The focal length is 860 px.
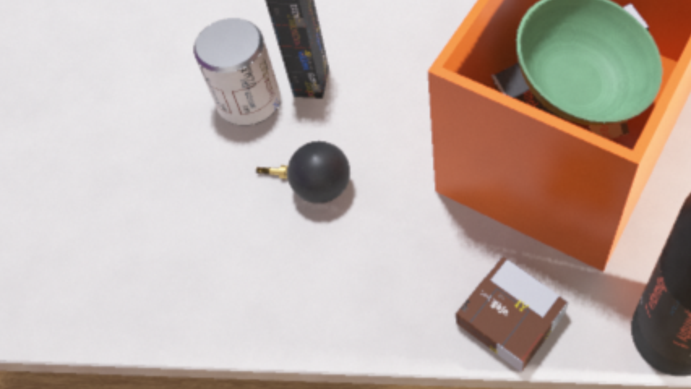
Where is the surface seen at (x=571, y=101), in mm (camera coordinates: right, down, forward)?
(220, -90, 818)

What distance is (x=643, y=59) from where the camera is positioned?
81.3 centimetres

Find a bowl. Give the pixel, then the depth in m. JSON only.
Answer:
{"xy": [587, 59], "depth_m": 0.841}

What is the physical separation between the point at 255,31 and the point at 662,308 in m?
0.504

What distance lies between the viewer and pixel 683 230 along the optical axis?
0.628 metres

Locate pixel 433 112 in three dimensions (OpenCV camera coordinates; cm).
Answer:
(8.2, -7.6, 80.0)

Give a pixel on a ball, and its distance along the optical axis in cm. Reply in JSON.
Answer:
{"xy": [318, 172], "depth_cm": 89.5}

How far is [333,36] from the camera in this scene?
105.8 cm

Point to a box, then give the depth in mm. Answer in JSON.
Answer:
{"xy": [297, 28], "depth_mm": 903}

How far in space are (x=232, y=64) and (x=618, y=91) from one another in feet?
1.306

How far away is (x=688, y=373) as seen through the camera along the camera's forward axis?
2.626 feet

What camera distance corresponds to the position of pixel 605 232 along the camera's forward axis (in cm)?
80.0

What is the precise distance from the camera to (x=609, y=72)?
2.743ft

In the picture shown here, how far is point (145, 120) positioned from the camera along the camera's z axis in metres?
1.028

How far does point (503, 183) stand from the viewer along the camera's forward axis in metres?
0.836
